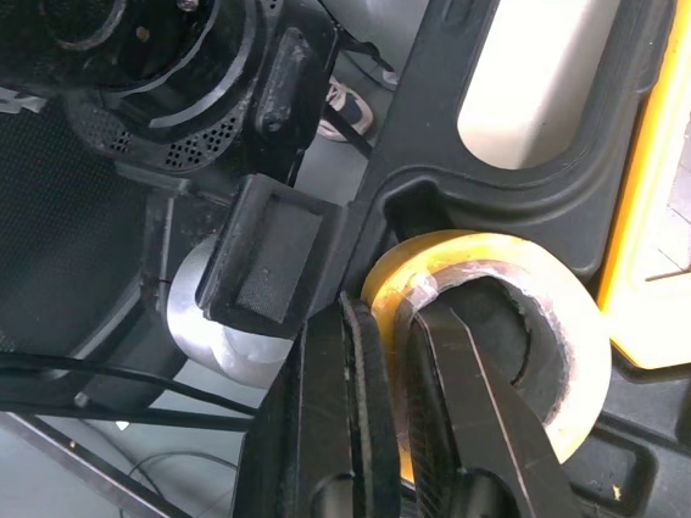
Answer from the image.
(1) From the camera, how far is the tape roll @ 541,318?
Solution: about 0.096 m
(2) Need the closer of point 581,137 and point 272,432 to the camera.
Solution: point 272,432
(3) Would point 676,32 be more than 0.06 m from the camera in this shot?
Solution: yes
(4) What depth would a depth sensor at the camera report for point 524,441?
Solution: about 0.062 m
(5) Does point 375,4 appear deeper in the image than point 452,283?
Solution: yes
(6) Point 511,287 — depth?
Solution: about 0.096 m
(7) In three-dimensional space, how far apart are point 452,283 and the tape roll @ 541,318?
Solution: about 0.021 m
